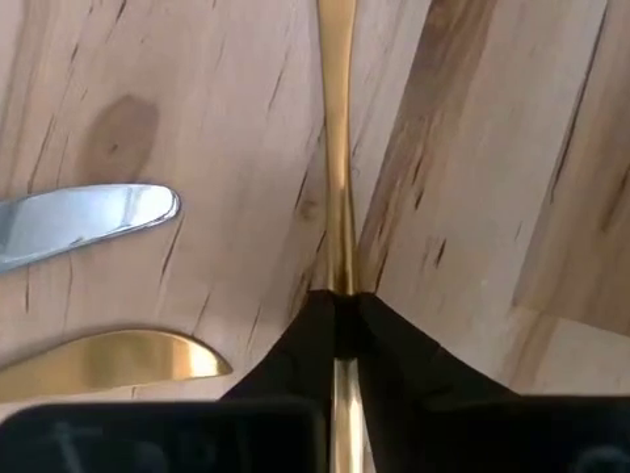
If I'm looking through this camera, how far away is the thin gold utensil near (337,158)? No need to be exact.
Answer: about 9 centimeters
Is the silver knife blade near (24,234) less than 5.8 centimeters out from the lens? Answer yes or no.
Answer: no
distance from camera to the surface at (43,42)? No need to be exact.
Answer: about 8 centimeters
What's the depth to the gold blade near (76,365)? No need to be exact.
Answer: about 9 centimeters
How far is the gold blade near (76,365) to the surface at (616,238)? No need to be exact.
Answer: about 12 centimeters
How long would a straight line from the silver knife blade near (24,234) to the thin gold utensil near (337,158) be? No need to be exact.
Answer: about 7 centimeters
camera to the surface at (626,229) distance pls
No need to be exact.
Answer: about 9 centimeters
